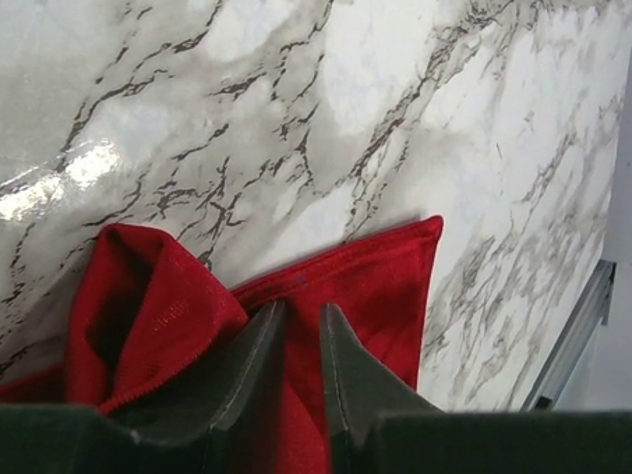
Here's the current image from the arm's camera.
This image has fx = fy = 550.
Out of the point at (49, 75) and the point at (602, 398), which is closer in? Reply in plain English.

The point at (49, 75) is nearer the lens.

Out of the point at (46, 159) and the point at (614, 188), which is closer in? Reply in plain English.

The point at (46, 159) is nearer the lens.

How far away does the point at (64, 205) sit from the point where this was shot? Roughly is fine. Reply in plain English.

Looks like 0.10 meters.

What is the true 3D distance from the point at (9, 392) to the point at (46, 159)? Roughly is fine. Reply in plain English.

It comes to 0.04 meters.

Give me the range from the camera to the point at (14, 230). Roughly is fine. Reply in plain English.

Maybe 0.09 meters.

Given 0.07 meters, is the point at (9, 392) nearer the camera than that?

Nope.

